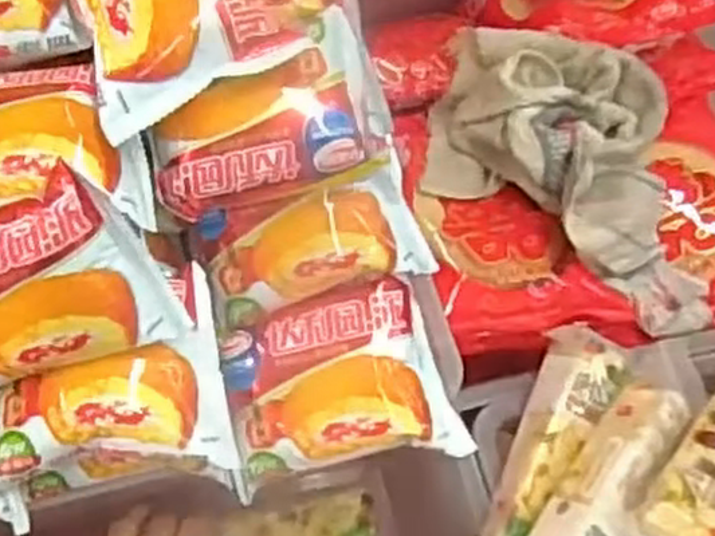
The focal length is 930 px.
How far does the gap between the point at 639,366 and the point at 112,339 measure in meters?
0.30

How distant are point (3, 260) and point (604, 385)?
336 mm

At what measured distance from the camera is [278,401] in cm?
38.9

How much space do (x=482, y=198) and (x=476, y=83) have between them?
0.07 meters

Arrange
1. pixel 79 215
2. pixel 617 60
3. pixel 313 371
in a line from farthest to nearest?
pixel 617 60
pixel 313 371
pixel 79 215

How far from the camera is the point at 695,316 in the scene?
0.59 m

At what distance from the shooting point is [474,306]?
1.755 ft

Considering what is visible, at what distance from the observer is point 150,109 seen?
0.33 meters

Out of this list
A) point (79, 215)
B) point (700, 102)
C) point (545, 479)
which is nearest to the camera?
point (79, 215)

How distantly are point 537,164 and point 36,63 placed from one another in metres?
0.29

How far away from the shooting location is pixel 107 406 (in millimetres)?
341

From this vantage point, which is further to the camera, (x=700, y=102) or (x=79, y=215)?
(x=700, y=102)

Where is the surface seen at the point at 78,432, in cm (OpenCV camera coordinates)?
(-10.4, 6.1, 34.1)

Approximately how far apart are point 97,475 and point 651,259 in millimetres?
351

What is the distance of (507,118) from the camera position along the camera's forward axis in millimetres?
546

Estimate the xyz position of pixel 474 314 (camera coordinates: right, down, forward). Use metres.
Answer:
(0.061, 0.024, 0.537)

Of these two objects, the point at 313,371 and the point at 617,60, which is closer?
the point at 313,371

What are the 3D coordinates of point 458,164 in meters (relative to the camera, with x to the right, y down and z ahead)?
(0.056, -0.061, 0.560)

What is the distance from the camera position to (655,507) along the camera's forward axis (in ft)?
1.53

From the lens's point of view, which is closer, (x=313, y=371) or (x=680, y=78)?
(x=313, y=371)

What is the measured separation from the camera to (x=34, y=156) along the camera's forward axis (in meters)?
0.33

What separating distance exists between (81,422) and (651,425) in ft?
0.96

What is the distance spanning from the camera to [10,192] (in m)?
0.33
